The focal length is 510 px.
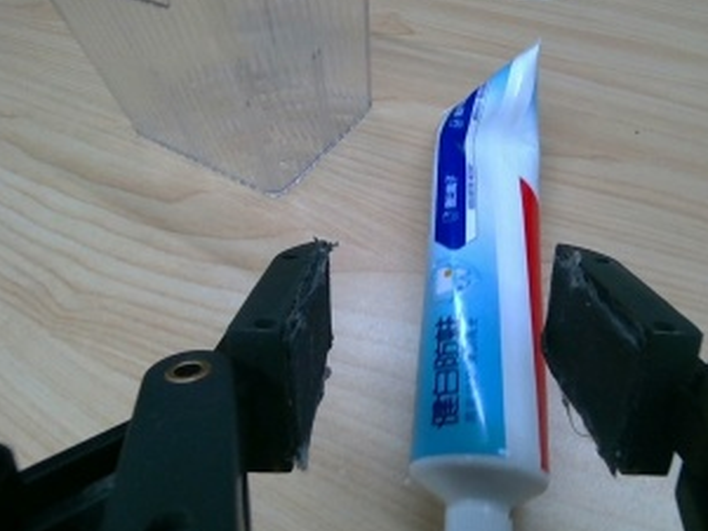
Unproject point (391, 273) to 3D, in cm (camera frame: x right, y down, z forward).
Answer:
(1.5, 0.3, 20.2)

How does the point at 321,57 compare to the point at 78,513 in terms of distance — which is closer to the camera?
the point at 78,513

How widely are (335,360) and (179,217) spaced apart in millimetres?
102

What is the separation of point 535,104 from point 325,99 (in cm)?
9.0

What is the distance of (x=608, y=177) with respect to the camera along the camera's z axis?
21.8cm

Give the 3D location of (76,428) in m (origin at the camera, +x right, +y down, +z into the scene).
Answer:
(-0.093, 0.055, 0.180)

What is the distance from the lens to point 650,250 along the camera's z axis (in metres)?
0.193

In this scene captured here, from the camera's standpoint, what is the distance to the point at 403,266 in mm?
203

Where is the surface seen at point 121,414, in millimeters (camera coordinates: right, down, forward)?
(-79, 51, 181)

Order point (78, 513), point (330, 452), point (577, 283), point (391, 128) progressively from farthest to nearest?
point (391, 128) → point (330, 452) → point (577, 283) → point (78, 513)

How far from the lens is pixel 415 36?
0.300 metres

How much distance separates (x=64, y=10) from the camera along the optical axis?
0.215 metres

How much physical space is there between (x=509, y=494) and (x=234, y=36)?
15.9 centimetres

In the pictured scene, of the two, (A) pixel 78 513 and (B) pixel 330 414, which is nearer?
(A) pixel 78 513

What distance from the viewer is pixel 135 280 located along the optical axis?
21.5 centimetres

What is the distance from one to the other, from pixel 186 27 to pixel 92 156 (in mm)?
121

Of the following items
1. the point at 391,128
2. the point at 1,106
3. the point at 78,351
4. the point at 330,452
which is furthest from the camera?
the point at 1,106

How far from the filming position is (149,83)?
0.221m

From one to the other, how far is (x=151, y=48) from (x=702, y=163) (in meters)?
0.235

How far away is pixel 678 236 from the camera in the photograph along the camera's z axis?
0.195 meters

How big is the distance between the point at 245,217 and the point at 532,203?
0.121 meters

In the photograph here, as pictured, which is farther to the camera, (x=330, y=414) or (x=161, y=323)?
(x=161, y=323)

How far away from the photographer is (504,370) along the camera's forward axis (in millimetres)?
135
